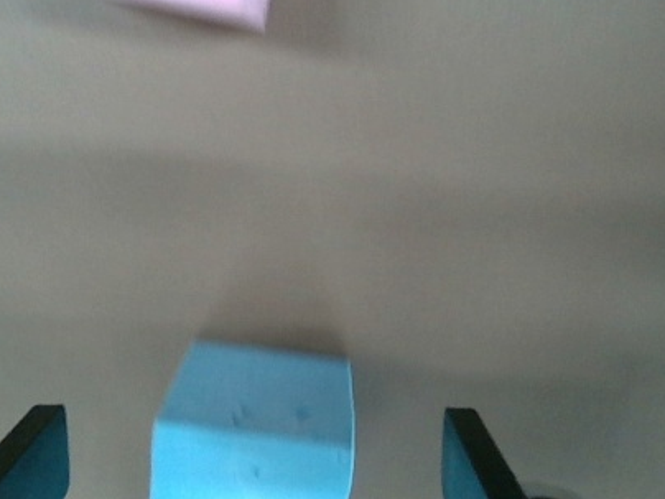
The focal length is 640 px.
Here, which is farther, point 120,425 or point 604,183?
point 120,425

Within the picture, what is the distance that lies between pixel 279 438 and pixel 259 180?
0.089 m

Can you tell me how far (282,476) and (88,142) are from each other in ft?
0.433

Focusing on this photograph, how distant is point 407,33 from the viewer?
21.4 centimetres

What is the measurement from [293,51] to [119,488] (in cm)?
18.5

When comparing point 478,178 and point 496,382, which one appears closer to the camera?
point 478,178

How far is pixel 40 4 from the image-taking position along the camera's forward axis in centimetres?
21.0

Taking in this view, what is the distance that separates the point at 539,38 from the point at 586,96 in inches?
1.02

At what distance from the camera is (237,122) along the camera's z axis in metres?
0.222

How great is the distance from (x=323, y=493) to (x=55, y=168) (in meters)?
0.145

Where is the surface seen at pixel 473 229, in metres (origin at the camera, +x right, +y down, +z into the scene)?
(0.050, -0.007, 0.233)

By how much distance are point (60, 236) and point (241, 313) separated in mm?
73

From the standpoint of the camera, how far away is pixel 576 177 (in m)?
0.228

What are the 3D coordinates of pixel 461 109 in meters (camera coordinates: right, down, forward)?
(0.045, -0.049, 0.221)

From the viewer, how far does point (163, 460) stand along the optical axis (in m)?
0.192

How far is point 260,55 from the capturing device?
0.707 feet

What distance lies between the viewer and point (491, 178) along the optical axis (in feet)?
0.747

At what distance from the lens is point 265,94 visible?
219 millimetres

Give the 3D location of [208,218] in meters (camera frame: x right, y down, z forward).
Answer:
(-0.046, -0.012, 0.231)

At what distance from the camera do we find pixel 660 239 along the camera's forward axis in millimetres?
234

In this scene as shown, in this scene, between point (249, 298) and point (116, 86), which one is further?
point (249, 298)
